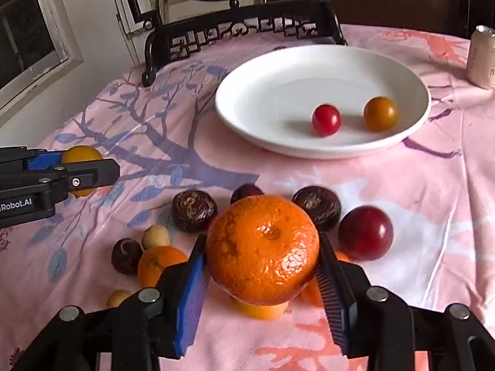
the bumpy mandarin width: 4.2 cm
distance from the drink can at (486, 57) to the bumpy mandarin at (263, 249): 43.4 cm
the drink can or the bumpy mandarin farther away: the drink can
